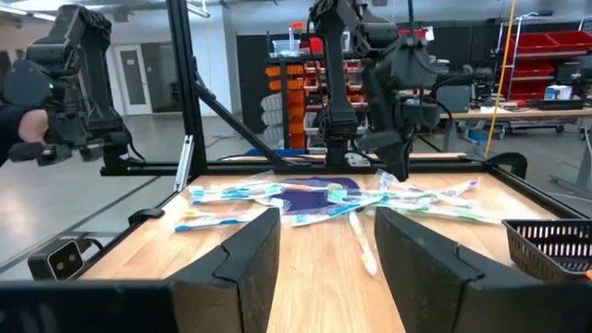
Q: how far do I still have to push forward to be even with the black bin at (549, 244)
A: The black bin at (549, 244): 232 mm.
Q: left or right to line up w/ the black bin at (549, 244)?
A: Looks like right.
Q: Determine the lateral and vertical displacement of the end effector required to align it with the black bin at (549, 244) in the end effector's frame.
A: Move 317 mm right and 172 mm down.
